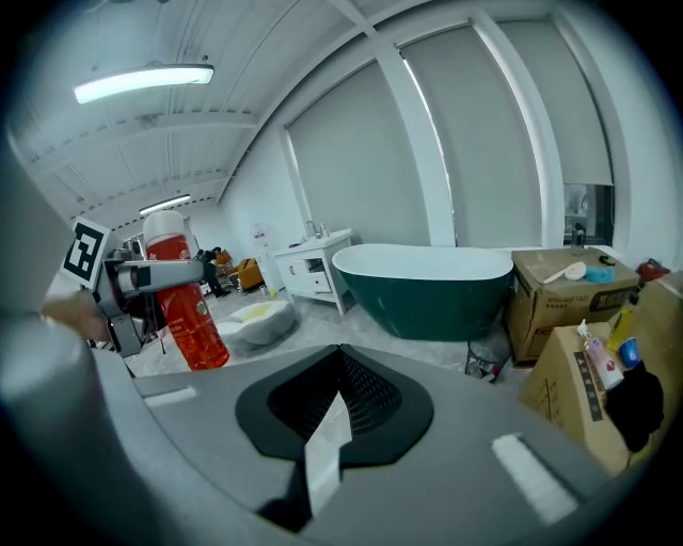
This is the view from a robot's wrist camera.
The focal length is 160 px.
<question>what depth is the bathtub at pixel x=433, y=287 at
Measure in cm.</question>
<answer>79.0 cm</answer>
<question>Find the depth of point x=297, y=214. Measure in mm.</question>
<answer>2192 mm</answer>
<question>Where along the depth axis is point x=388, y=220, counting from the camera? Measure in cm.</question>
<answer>157.1 cm</answer>
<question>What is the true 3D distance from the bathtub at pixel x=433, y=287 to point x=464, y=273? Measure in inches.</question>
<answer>21.6 in</answer>
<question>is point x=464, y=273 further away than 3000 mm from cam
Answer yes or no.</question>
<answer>no</answer>
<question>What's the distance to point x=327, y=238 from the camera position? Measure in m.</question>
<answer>1.778 m</answer>
